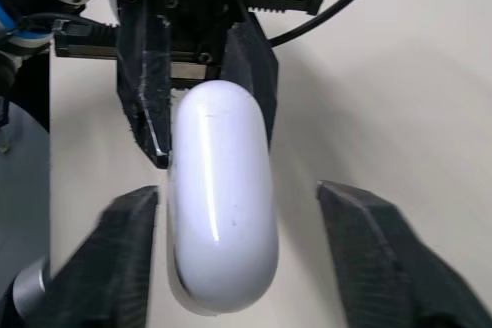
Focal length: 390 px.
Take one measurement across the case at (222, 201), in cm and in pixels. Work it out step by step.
True span ≈ 5.2 cm
Edge pixels: (220, 80), (224, 313)
Span in pixels = √((224 - 220)² + (313 - 80)²) = 233 px
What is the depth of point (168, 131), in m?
0.100
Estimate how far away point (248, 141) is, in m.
0.084
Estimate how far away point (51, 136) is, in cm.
35.4
